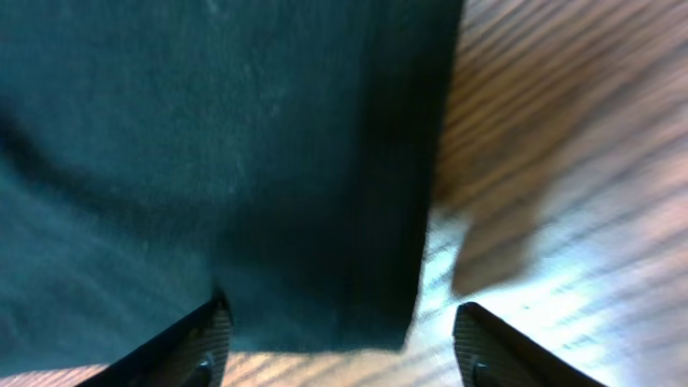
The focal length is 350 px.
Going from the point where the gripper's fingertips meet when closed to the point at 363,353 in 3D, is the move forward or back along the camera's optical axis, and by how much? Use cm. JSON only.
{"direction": "forward", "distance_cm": 2.9}

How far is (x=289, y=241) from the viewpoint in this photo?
0.107m

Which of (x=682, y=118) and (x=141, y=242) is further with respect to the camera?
(x=141, y=242)

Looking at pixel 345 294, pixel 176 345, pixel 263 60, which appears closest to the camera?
pixel 176 345

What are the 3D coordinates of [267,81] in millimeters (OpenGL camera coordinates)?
(-19, 29, -90)

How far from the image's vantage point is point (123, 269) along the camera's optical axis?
0.407 ft

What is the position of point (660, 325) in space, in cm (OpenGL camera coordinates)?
(8.7, -3.6, -9.4)

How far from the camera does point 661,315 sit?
3.66 inches

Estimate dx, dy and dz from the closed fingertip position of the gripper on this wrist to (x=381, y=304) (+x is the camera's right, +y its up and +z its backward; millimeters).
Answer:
(13, -1, -17)

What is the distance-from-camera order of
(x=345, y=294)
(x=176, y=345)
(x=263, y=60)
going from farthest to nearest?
1. (x=345, y=294)
2. (x=263, y=60)
3. (x=176, y=345)

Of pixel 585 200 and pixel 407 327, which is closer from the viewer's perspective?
pixel 585 200

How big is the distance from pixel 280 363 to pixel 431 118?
11.0 cm

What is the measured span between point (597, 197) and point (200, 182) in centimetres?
10.8

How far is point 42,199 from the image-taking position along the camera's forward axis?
118 mm

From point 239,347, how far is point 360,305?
50 mm

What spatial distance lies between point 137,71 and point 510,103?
0.099 metres

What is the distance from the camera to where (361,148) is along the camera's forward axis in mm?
93

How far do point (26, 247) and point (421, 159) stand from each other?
150mm

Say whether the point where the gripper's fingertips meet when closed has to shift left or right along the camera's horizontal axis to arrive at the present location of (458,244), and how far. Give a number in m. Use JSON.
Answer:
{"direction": "right", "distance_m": 0.034}

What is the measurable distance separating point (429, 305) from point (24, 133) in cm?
14.1

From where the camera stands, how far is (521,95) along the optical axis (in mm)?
80

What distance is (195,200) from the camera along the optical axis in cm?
10.8

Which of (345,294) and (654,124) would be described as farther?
(345,294)

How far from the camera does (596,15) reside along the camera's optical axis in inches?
2.81

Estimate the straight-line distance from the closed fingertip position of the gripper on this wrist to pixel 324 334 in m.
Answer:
0.028

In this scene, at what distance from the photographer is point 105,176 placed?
11.1 centimetres

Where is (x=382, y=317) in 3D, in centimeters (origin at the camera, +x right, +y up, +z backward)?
(1.3, -4.1, -11.3)
